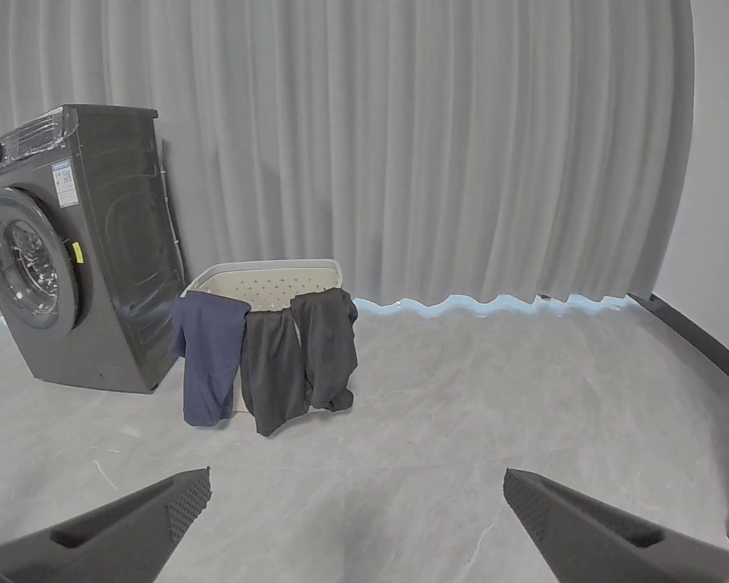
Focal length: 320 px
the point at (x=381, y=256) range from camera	1260 mm
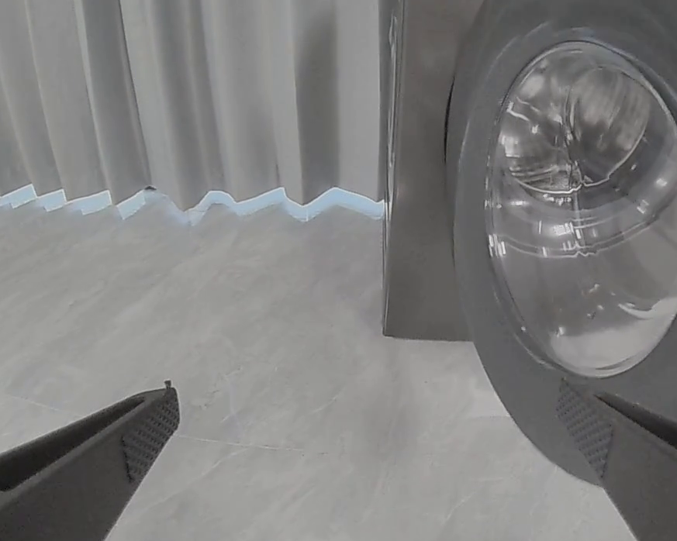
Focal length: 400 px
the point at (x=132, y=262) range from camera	1025 mm
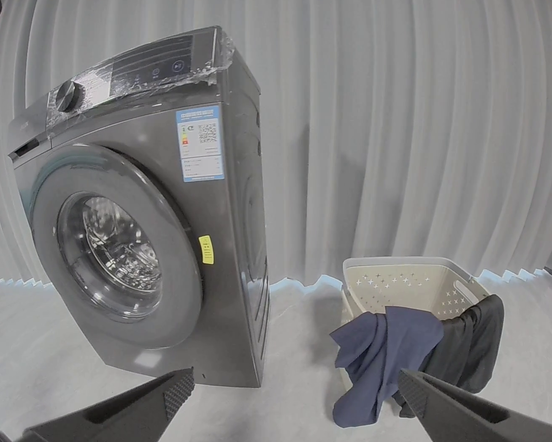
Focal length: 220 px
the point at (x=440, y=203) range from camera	868 mm
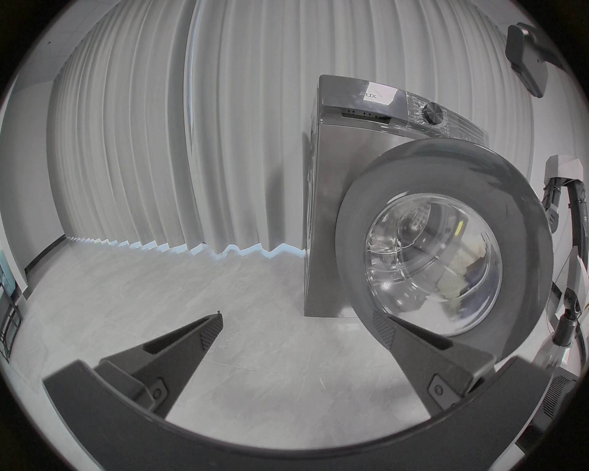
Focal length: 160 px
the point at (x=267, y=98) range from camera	654 mm
